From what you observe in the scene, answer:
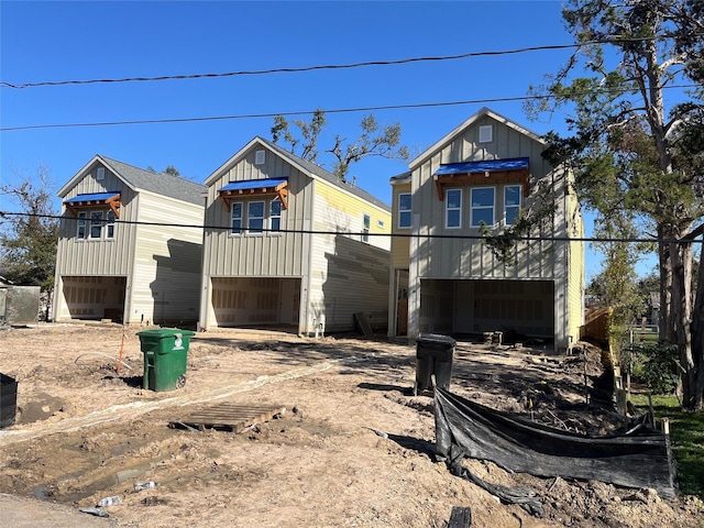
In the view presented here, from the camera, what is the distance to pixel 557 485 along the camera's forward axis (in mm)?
6105

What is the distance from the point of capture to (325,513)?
466 cm

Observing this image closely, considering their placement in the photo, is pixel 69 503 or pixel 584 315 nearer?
pixel 69 503

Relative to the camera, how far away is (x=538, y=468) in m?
6.37

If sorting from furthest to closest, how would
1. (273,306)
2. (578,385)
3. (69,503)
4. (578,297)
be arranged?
(273,306) → (578,297) → (578,385) → (69,503)

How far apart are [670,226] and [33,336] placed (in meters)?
22.0

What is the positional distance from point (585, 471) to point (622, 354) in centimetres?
1432

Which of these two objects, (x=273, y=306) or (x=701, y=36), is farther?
(x=273, y=306)

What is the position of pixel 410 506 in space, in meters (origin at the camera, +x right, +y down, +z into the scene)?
(0.56, 2.32, 4.99)

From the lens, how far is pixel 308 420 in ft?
26.3

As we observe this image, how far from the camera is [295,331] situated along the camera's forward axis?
2300 cm

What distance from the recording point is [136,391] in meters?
9.67

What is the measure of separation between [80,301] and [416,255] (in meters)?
19.2

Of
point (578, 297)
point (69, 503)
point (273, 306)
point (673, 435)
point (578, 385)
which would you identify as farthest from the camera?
point (273, 306)

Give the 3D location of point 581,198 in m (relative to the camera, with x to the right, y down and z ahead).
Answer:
(7.65, -2.18, 17.42)

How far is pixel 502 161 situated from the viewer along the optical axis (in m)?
18.6

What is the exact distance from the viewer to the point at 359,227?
25672mm

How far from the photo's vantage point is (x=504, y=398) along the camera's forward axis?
407 inches

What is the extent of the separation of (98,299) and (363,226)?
15469 millimetres

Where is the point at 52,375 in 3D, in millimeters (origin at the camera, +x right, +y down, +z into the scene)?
(-6299, 2346, 10969)

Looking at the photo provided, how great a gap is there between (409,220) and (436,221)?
3027mm

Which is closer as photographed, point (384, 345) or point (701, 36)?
point (701, 36)

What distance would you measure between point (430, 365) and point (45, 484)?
6562 millimetres
